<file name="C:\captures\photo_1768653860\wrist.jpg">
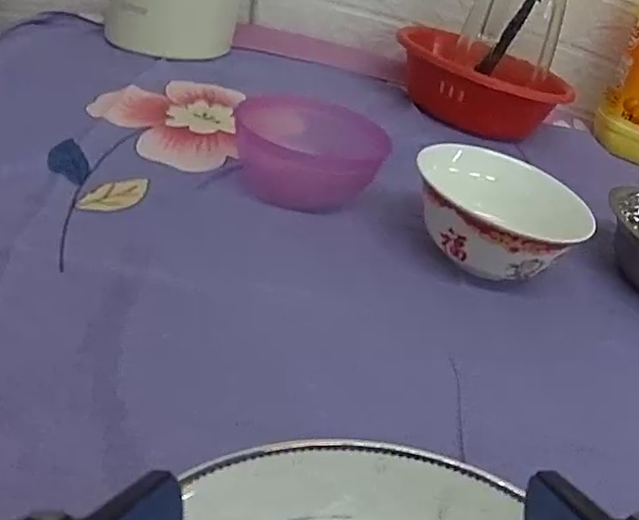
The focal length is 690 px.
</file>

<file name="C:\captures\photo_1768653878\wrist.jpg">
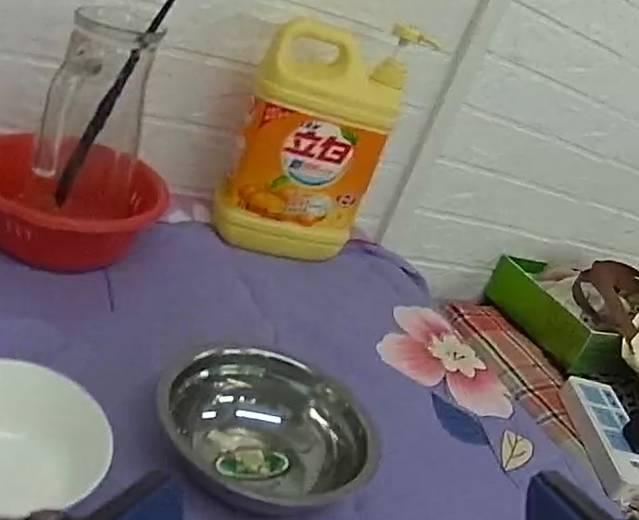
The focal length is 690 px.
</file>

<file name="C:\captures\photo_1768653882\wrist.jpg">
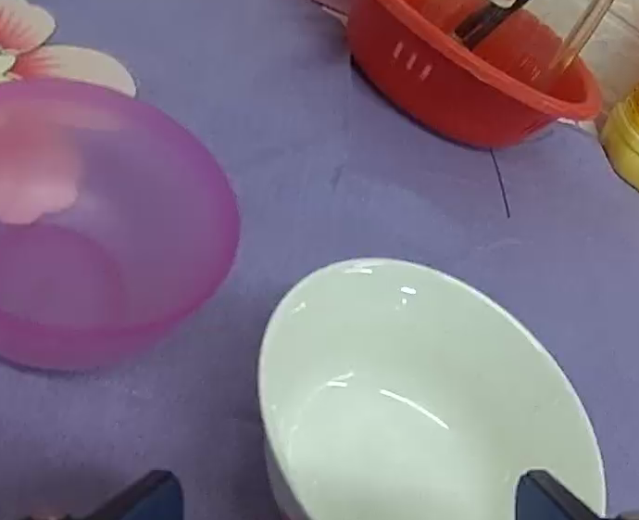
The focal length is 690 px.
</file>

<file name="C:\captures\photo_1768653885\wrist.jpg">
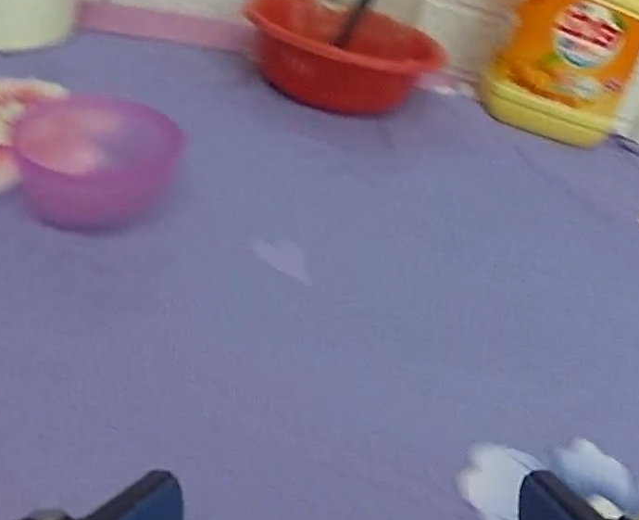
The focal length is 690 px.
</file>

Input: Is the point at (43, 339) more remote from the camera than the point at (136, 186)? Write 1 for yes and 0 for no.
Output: 0
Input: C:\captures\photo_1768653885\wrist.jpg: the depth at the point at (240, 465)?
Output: 26.9 cm.
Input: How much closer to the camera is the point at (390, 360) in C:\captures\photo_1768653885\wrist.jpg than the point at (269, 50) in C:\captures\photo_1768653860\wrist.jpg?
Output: 36.0 cm.
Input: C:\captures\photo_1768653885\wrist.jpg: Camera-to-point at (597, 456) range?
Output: 32.0 cm.
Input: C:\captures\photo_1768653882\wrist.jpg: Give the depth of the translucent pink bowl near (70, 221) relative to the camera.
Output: 23.4 cm.
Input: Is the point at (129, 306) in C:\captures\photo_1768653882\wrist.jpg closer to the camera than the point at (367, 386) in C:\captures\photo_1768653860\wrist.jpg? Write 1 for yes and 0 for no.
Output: 1
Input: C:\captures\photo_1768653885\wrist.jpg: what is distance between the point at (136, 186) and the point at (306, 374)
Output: 13.1 cm.
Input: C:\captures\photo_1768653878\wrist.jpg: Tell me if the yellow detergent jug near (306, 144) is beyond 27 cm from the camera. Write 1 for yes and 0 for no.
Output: 1
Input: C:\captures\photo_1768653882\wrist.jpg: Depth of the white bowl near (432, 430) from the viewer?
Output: 22.7 cm.
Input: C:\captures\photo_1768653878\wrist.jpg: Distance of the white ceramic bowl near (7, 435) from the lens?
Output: 36.4 cm.
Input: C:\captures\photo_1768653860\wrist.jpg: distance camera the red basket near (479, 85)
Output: 59.3 cm.
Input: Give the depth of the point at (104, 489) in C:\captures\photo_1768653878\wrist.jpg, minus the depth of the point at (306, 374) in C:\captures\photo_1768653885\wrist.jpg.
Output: 5.3 cm.
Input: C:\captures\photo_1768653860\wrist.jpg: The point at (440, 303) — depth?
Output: 37.4 cm.
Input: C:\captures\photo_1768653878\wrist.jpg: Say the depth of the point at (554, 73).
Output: 87.0 cm.
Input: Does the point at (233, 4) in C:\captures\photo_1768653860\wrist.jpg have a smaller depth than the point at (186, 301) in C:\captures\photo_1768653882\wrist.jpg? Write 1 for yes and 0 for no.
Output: 0
